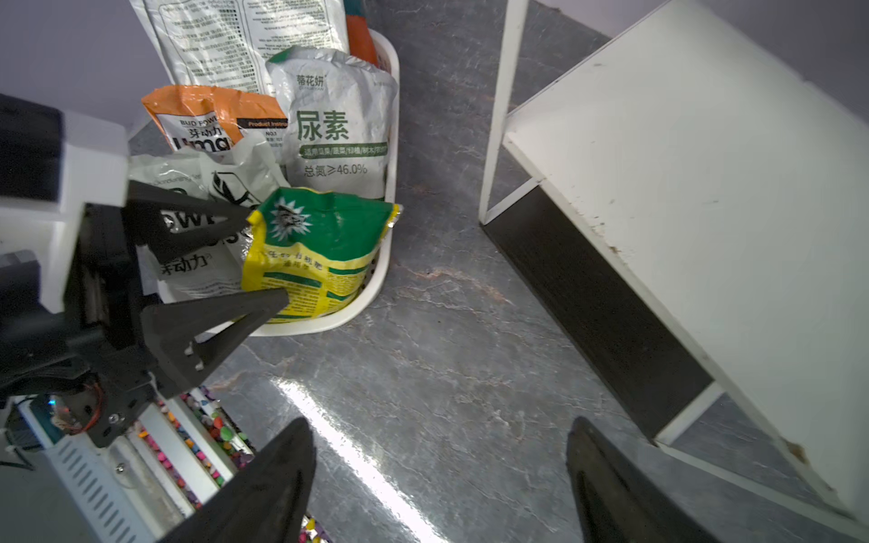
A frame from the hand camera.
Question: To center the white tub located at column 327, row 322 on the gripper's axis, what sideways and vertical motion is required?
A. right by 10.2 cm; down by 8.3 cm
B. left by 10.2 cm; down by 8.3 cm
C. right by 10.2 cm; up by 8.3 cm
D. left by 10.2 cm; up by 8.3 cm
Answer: B.

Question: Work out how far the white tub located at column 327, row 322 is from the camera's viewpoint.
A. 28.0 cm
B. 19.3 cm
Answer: A.

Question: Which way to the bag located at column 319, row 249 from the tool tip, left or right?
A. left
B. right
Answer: A.

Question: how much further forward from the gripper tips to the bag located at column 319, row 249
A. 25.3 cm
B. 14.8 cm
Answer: B.

